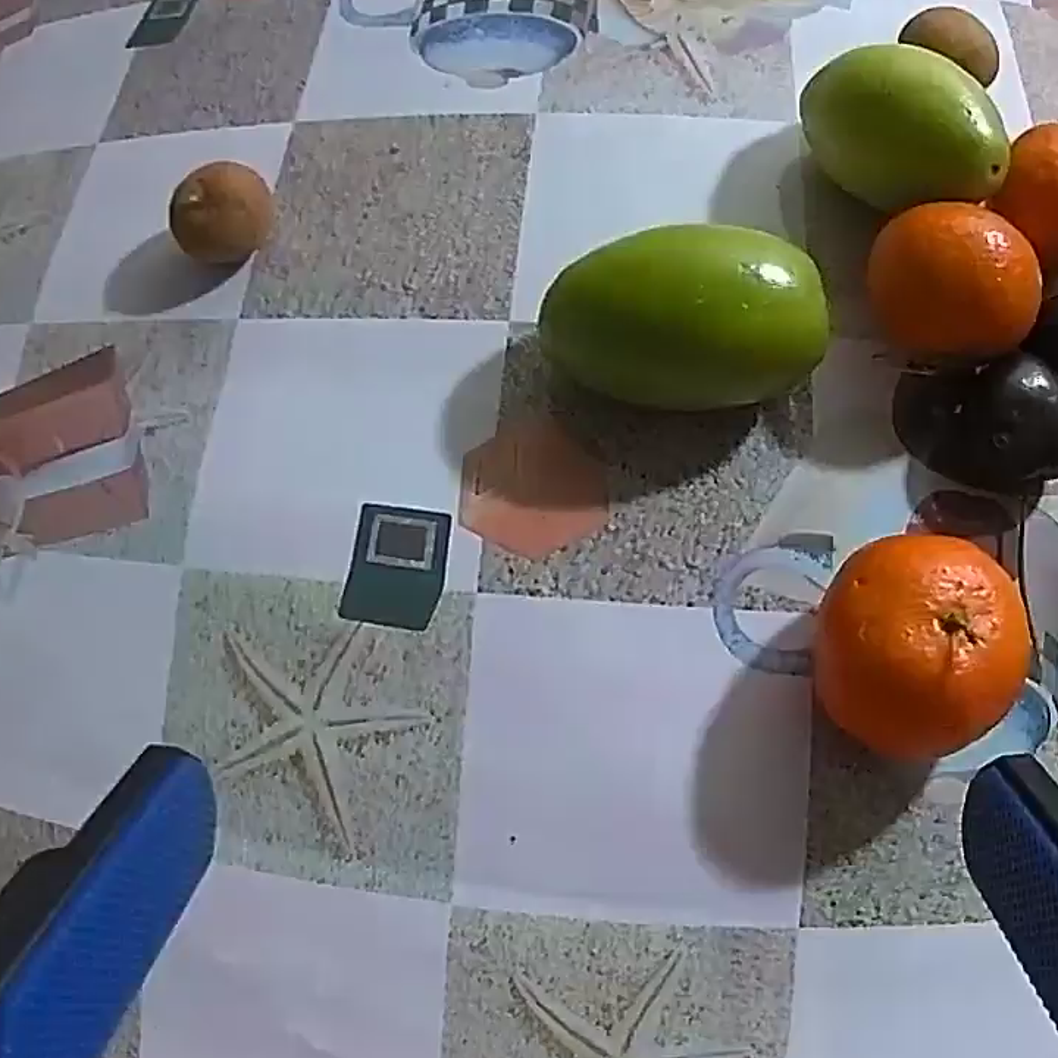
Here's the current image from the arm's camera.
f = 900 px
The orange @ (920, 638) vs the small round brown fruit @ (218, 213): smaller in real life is the small round brown fruit.
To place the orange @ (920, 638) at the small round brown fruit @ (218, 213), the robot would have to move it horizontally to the left in the image.
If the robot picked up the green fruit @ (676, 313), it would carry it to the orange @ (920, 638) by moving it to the right in the frame.
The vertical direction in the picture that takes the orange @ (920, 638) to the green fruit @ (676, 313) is up.
